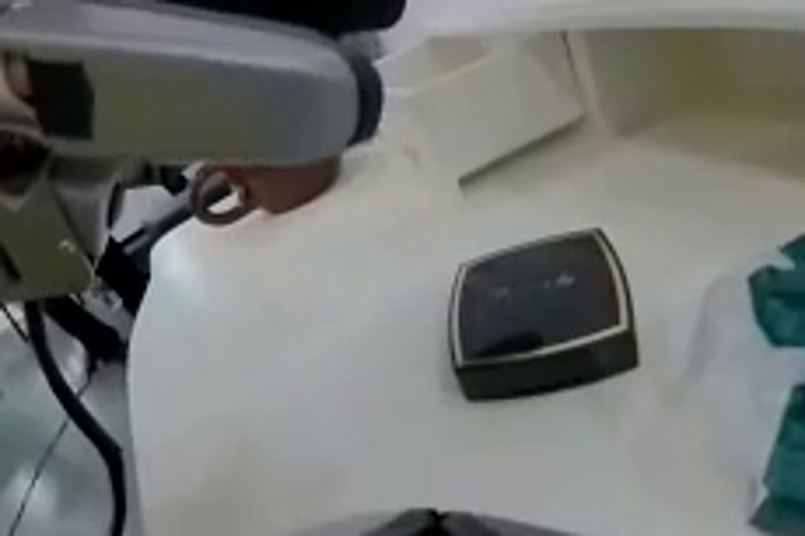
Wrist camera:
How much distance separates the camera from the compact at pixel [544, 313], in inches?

7.2 inches

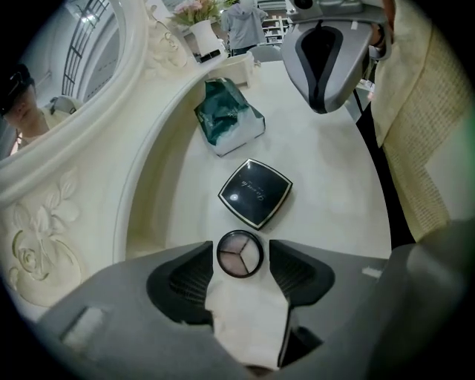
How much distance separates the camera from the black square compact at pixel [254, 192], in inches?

4.6 inches

